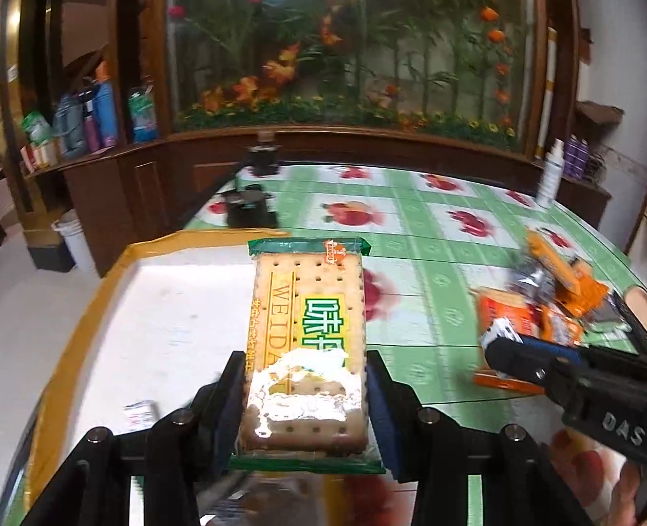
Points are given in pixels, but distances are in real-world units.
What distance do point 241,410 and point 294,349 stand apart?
3.1 cm

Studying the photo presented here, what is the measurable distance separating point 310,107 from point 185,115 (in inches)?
23.45

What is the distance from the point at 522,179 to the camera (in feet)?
4.131

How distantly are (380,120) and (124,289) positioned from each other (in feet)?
4.177

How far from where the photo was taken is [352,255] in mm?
136

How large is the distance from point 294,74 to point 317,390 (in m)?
1.339

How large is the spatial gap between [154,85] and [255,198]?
122.9cm

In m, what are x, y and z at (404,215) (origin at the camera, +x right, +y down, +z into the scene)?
(0.131, -0.077, 0.467)

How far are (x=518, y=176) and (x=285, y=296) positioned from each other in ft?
5.213

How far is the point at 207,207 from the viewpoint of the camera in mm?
443

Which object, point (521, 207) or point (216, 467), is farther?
point (521, 207)

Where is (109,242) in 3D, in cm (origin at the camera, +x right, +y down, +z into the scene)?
(-116.0, -13.1, 132.7)

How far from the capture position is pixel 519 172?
1.242 meters

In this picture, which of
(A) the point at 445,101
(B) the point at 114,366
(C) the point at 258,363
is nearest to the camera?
(C) the point at 258,363

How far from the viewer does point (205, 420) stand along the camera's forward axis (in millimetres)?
72

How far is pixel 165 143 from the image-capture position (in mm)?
1181

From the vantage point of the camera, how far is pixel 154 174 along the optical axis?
4.071 ft

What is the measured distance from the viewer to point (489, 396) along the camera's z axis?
20.2cm

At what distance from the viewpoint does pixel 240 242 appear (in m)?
0.307

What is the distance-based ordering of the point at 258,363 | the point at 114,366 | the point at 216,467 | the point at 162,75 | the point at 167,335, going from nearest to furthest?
the point at 216,467 → the point at 258,363 → the point at 114,366 → the point at 167,335 → the point at 162,75

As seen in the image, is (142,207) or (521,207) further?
(142,207)

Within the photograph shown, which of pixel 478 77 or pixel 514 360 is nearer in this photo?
pixel 514 360

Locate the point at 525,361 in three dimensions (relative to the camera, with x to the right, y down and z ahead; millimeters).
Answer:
(105, 49, 123)
